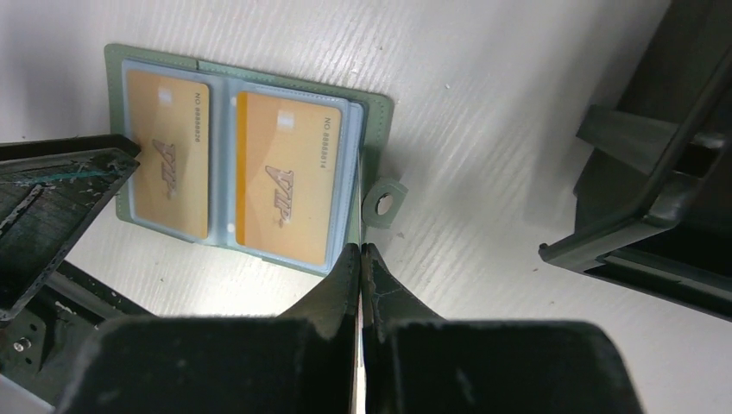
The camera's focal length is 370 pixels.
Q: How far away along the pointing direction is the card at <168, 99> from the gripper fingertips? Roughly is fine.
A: 0.09 meters
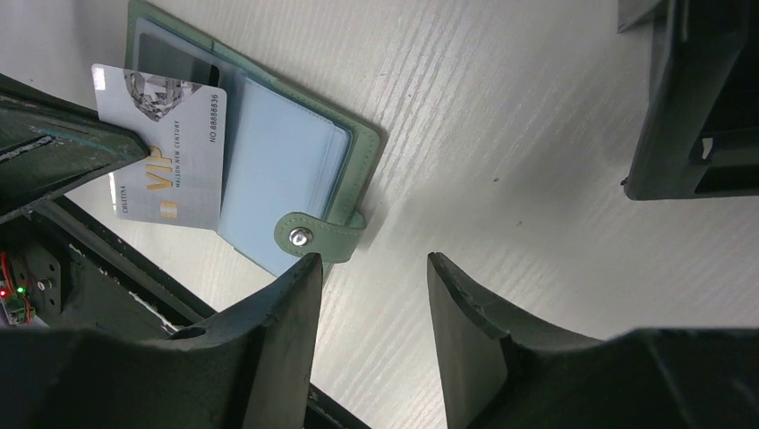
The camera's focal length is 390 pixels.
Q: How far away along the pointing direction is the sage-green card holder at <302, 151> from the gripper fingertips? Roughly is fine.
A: 0.06 meters
